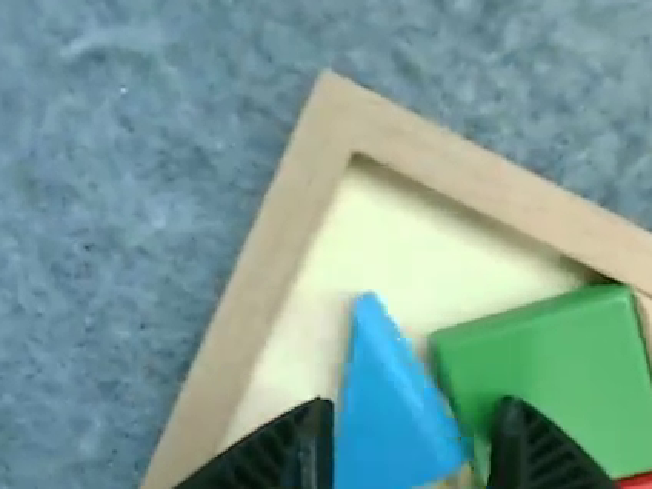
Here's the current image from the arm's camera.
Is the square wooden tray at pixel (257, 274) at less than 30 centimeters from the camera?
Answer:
Yes
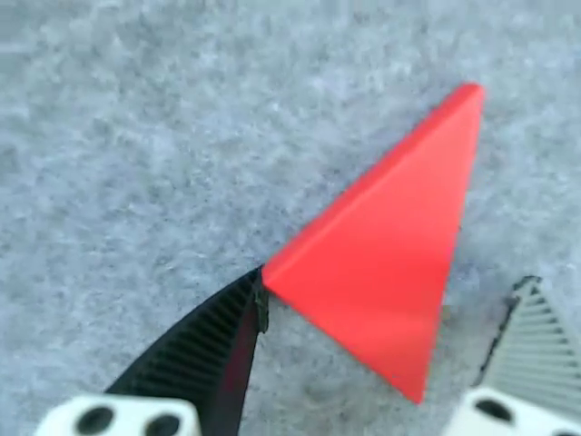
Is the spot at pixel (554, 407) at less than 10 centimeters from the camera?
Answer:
Yes
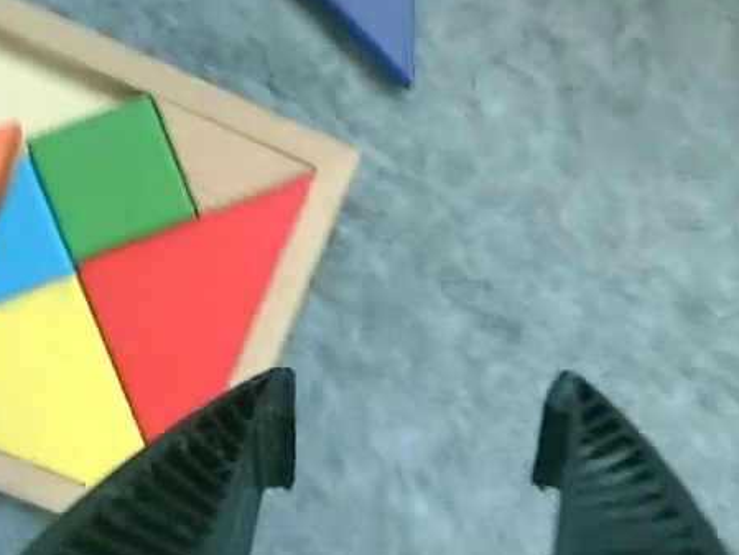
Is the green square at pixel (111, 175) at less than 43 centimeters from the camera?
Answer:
Yes
